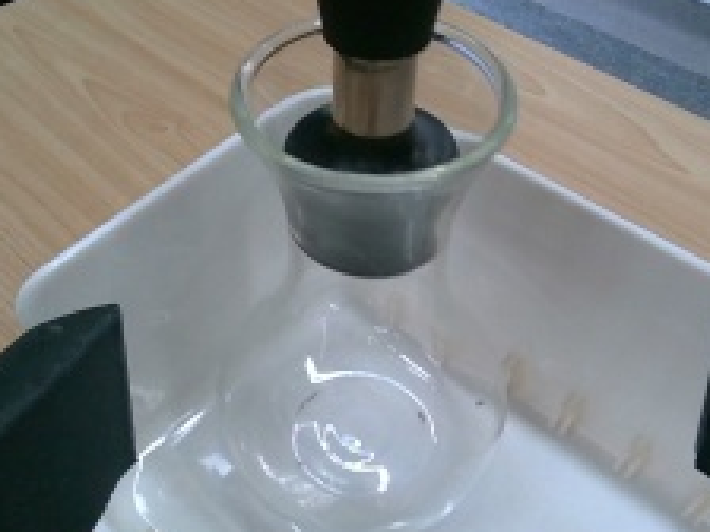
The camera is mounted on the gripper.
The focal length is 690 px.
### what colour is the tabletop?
Light wood brown

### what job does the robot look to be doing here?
It looks to be putting a stopper into a glass flask or taking it out.

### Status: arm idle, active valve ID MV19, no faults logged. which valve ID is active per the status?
The active valve ID is MV19.

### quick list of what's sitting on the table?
There's a clear glass flask with a black stopper in its neck, in a white tray.

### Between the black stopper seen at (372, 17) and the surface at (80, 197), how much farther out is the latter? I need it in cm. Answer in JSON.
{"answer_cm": 20.8}

